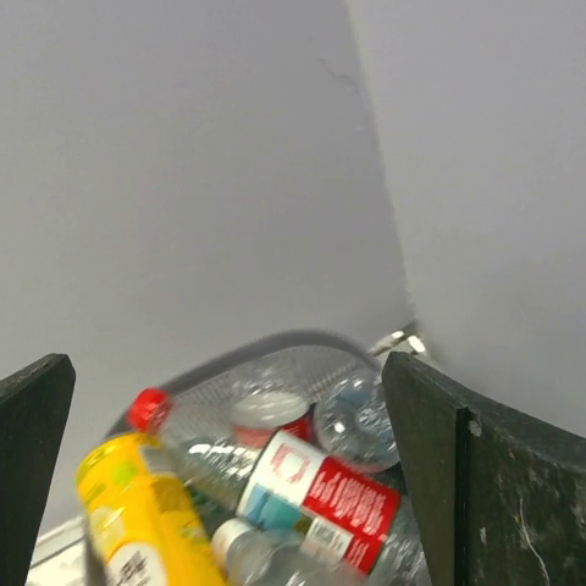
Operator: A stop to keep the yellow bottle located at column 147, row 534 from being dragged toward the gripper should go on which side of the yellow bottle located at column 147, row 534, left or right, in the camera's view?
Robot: right
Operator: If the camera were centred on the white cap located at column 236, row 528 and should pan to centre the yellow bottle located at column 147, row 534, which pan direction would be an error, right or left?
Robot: right
